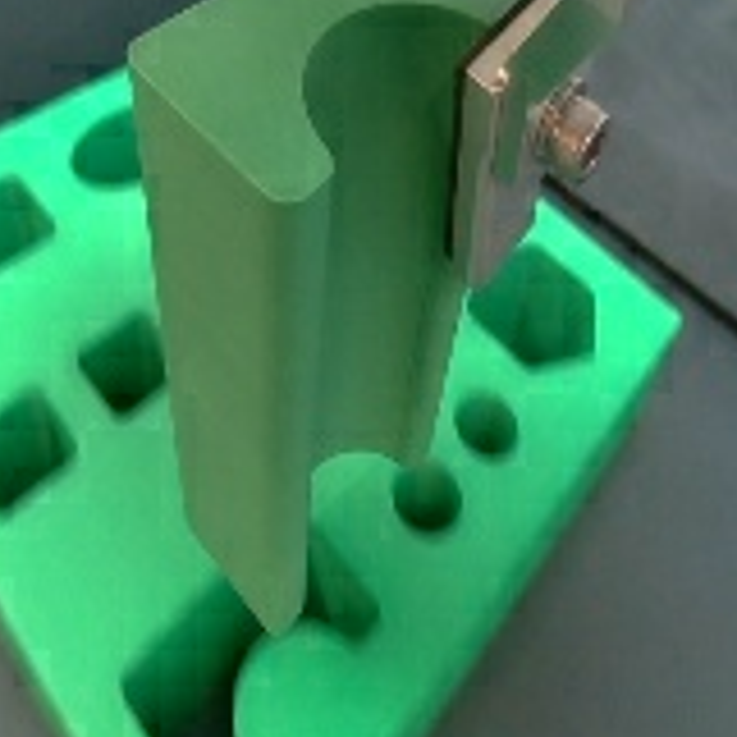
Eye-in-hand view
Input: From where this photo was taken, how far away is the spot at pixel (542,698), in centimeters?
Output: 24.6 centimeters
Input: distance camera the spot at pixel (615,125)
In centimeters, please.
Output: 37.5 centimeters
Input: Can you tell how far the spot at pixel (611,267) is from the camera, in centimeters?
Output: 28.9 centimeters
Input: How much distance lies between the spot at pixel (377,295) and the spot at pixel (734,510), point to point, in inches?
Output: 8.3 inches
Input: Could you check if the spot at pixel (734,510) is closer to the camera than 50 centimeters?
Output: Yes
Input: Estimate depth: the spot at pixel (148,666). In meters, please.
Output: 0.192 meters
